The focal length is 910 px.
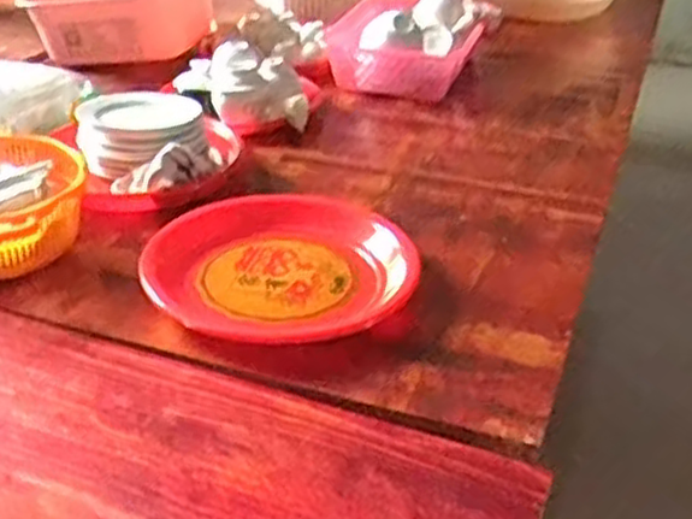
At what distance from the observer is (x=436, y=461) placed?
2.213 feet

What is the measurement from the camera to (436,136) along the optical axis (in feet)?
3.736

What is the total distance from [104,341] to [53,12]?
0.758m

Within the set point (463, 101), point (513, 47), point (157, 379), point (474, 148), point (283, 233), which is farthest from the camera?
point (513, 47)

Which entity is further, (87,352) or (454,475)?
(87,352)

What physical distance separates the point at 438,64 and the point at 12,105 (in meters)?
0.580

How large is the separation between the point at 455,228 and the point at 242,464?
0.395 m

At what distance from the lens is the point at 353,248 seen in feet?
2.978

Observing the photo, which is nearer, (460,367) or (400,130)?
(460,367)

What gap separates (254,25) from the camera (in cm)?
145.2

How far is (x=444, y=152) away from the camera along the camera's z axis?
112.6 centimetres

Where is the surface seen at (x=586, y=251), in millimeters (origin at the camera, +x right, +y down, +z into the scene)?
(250, -9, 971)

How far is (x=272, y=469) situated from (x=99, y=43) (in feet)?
2.945

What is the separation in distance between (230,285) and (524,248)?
0.320 meters

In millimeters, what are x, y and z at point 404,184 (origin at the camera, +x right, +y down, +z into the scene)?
(64, -82, 1009)

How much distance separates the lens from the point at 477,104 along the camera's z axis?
1.354m

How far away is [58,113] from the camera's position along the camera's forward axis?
1.148 meters

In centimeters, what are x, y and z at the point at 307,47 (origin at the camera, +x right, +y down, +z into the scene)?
(-5.9, -32.5, 140.2)

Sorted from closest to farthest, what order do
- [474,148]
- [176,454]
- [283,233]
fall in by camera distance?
1. [176,454]
2. [283,233]
3. [474,148]

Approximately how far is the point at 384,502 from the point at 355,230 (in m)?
0.349

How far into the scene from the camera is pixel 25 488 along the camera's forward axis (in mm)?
630

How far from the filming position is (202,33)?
1400 millimetres
